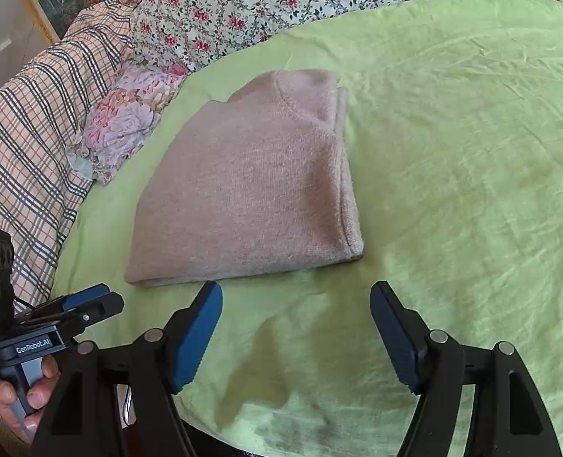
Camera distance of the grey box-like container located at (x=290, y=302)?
I can't spot any grey box-like container.

Camera-wise, the point at (x=509, y=186) or the point at (x=188, y=361), which is closer?
Looking at the point at (x=509, y=186) and the point at (x=188, y=361), what sits nearer the lens is the point at (x=188, y=361).

Depth reading at the sweater located at (x=252, y=189)?
The sweater located at (x=252, y=189) is at a depth of 19.2 cm.

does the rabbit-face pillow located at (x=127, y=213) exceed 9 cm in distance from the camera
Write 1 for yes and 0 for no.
I don't see a rabbit-face pillow.

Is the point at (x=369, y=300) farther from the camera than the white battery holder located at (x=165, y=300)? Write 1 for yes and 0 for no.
I'd need a view that shows the white battery holder, and this one doesn't.

